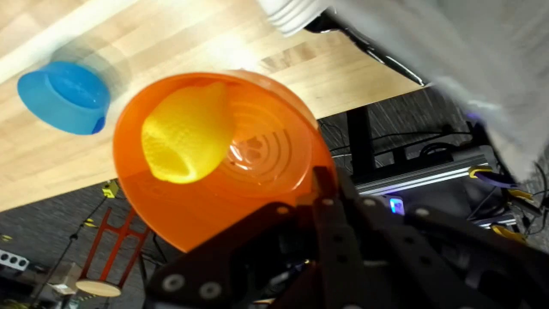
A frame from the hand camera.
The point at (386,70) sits 0.422 m from the camera.
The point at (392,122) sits 1.607 m from the camera.
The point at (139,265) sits 2.573 m from the camera.
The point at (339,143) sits 1.808 m from the camera.
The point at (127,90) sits 0.472 m from the camera.
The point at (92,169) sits 0.618 m from the camera.
